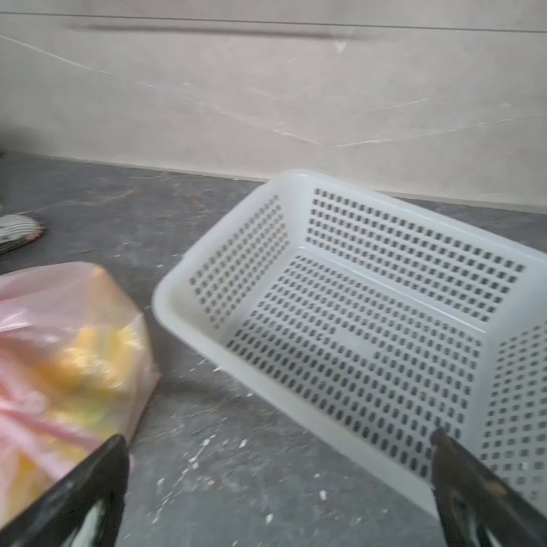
I'd like the distance from the camera to the white perforated basket at <384, 309>. Use inches. 15.4
Say the depth of the yellow banana at <88, 364>. Use inches. 10.2
I need to line up with the yellow banana at <88, 364>. How far sideways? Use inches. Positive means right. -6.6
